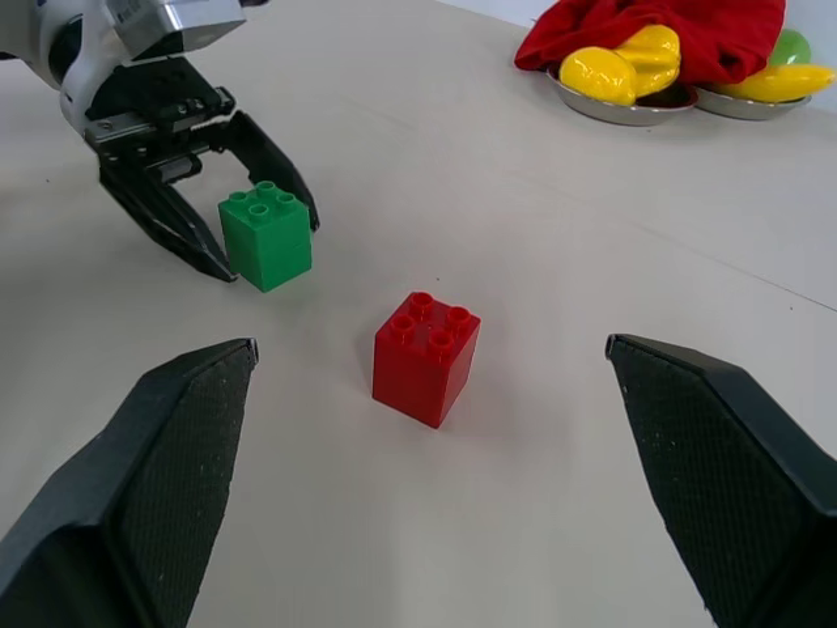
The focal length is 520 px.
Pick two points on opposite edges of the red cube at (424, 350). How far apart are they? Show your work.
Physical span: about 4.7 cm
Edge pixels: (396, 408), (447, 304)
Span in pixels = sqrt((447 - 396)^2 + (408 - 304)^2) = 116 px
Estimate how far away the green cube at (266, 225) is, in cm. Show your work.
Physical span: about 5.0 cm
Edge pixels: (258, 184), (278, 285)
Span in pixels = sqrt((278 - 258)^2 + (285 - 184)^2) = 103 px
Distance from the camera = focal length * physical span / span in pixels = 520 * 5.0 / 103 = 25.2 cm
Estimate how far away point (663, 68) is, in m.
0.475
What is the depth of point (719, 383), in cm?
7.2
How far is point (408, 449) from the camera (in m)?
0.204
